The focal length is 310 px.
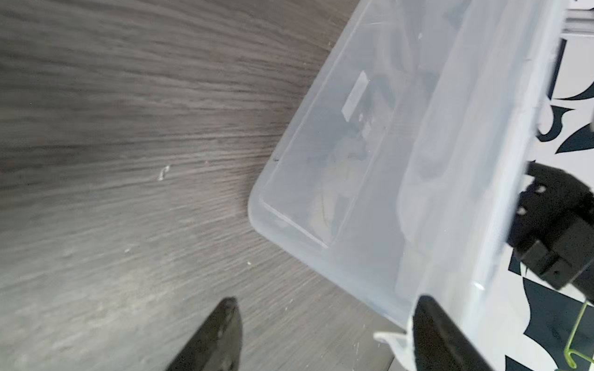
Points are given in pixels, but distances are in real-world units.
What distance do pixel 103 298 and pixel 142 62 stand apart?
77 mm

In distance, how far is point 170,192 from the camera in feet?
0.41

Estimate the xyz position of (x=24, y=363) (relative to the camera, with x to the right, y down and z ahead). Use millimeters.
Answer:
(-80, 48, 108)

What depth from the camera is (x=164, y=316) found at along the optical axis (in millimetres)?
144

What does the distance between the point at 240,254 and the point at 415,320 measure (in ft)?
0.32

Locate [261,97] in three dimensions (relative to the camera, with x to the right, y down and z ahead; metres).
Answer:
(-0.016, -0.040, 0.146)

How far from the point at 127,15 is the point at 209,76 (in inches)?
1.34

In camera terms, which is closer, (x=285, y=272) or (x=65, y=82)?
(x=65, y=82)

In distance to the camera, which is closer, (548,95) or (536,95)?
(536,95)

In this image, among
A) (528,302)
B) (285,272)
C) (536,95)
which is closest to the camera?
(536,95)

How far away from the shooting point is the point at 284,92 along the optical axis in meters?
0.16

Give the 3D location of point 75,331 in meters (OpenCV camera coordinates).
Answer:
(-0.072, 0.044, 0.117)

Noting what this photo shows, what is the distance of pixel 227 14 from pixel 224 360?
0.11 m

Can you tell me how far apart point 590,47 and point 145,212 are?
75.2 cm

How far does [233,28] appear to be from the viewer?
122 millimetres

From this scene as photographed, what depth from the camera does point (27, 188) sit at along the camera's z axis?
0.300 ft

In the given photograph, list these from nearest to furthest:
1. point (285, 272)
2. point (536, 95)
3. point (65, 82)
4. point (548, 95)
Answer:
point (65, 82) < point (536, 95) < point (285, 272) < point (548, 95)

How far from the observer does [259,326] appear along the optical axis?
0.674 feet

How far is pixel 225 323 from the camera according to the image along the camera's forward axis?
0.291ft

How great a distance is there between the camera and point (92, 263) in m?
0.11

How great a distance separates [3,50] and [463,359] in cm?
12.6

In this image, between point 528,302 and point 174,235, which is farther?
point 528,302

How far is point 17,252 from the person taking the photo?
9.5 cm
